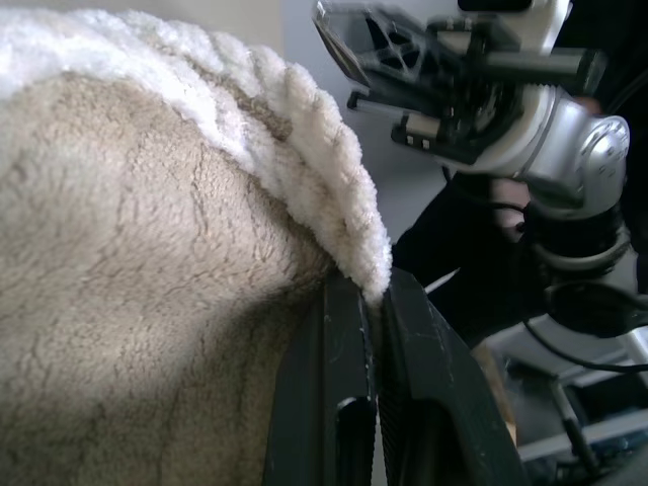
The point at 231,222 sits 8 centimeters from the camera.
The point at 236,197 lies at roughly 8 centimeters from the camera.
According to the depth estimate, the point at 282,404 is 6 centimeters from the camera.
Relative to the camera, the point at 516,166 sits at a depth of 20 centimeters.
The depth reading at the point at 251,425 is 8 centimeters.
